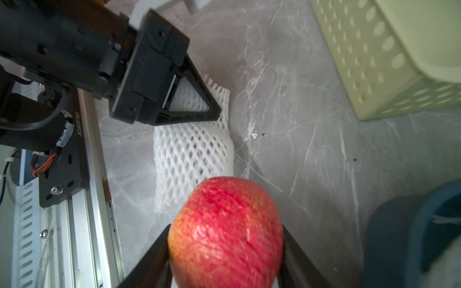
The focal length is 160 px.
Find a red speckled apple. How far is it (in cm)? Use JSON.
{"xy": [226, 234], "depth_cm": 5.9}
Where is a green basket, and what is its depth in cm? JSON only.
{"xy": [397, 78], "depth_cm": 11.5}
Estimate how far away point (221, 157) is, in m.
0.170
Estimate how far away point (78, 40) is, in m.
0.096
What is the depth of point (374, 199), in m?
0.152
